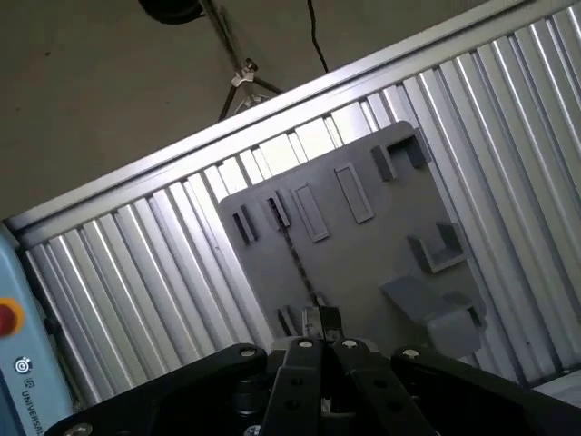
I'd like the distance from the camera to the fixture plate seen at x=363, y=262.
a: 0.358 m
b: 0.189 m
c: 0.678 m
Answer: a
What is the Euclidean distance between the fixture plate seen at x=363, y=262 and pixel x=398, y=173?
a: 0.096 m
b: 0.023 m
c: 0.011 m
d: 0.047 m
Answer: a
How far from the camera would you say pixel x=340, y=91 is?
a: 0.182 m
b: 0.711 m
c: 0.360 m
Answer: c
Relative to the camera, is pixel x=16, y=206 nearer than pixel x=246, y=176?
a: No
b: Yes
Answer: a
